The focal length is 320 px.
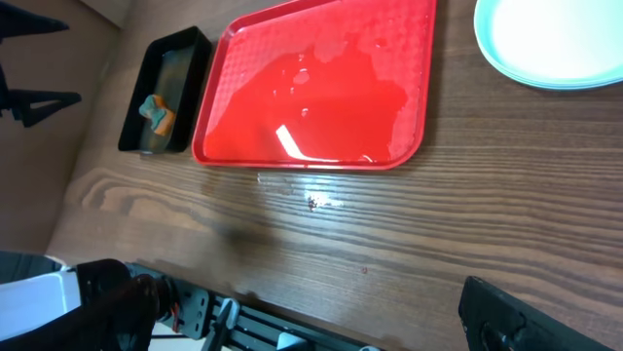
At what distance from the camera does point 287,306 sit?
40.9 cm

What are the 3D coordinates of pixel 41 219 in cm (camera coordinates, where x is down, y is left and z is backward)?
(11.5, 67.9, -79.4)

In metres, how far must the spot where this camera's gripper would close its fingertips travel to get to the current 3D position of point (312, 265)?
0.323

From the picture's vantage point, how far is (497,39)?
349 millimetres

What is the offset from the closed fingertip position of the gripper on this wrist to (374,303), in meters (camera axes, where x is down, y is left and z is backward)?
(0.111, -0.074, -0.260)

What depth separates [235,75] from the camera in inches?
23.11

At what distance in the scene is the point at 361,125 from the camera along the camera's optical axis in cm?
42.2

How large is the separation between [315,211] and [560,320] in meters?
0.271

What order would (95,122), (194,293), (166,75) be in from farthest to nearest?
(95,122)
(166,75)
(194,293)

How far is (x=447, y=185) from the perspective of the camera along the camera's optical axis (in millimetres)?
348

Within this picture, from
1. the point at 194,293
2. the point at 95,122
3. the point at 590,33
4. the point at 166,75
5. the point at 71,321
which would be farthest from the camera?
the point at 95,122

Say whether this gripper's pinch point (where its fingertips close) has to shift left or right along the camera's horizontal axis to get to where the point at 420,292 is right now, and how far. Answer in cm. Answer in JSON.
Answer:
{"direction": "right", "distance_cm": 11.8}

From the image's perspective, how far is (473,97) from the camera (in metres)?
0.359

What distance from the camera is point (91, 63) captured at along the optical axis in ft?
2.920

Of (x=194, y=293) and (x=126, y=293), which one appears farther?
(x=194, y=293)

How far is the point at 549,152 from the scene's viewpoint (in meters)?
0.307

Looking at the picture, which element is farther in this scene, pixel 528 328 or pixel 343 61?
pixel 343 61

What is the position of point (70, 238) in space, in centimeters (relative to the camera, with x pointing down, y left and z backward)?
(15.4, 57.1, -75.0)

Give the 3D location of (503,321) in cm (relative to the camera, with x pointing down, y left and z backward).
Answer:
(3.5, -4.6, -7.4)

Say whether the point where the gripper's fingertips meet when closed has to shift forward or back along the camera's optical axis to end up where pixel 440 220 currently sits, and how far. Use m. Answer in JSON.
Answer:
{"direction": "forward", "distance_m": 0.247}

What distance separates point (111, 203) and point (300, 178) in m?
0.495

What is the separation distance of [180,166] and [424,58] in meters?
0.462

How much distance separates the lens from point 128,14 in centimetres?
93.1

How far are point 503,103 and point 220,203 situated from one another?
0.419 metres

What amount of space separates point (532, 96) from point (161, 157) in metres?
0.624

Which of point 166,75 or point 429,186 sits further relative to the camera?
point 166,75

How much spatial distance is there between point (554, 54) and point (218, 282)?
0.508 m
